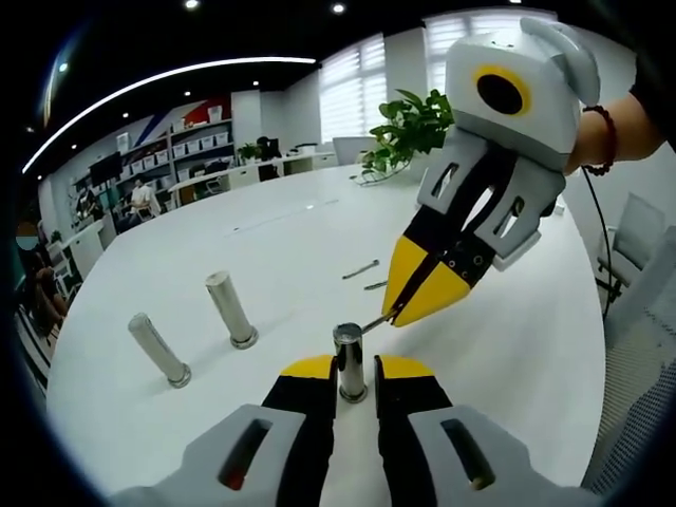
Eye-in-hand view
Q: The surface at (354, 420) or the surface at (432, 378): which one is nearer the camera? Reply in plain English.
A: Comparing how far the surface at (354, 420) and the surface at (432, 378) are from the camera, the nearer is the surface at (432, 378).
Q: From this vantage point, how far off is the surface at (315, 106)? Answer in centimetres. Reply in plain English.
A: From the look of it, the surface at (315, 106) is 385.1 centimeters from the camera.
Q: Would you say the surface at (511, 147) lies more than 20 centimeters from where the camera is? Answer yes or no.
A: no
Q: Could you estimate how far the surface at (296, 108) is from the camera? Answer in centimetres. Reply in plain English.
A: Measured from the camera, the surface at (296, 108) is 437.2 centimeters away.
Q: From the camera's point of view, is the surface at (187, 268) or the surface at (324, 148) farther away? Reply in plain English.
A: Of the surface at (324, 148) and the surface at (187, 268), the more remote from the camera is the surface at (324, 148).
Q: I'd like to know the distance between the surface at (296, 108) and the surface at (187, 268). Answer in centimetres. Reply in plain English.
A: From the surface at (296, 108) to the surface at (187, 268) it is 553.2 centimeters.
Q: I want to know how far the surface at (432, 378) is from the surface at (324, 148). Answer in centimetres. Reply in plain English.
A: The vector from the surface at (432, 378) to the surface at (324, 148) has a length of 424.7 centimeters.
